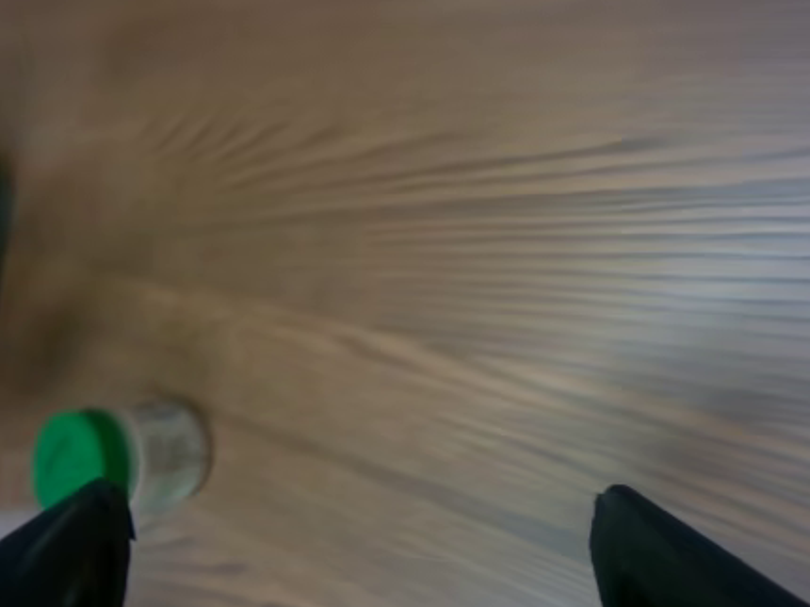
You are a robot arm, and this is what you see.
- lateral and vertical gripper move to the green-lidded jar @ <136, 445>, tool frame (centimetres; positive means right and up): [-14.2, -16.2]
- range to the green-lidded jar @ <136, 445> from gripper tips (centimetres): 30.5
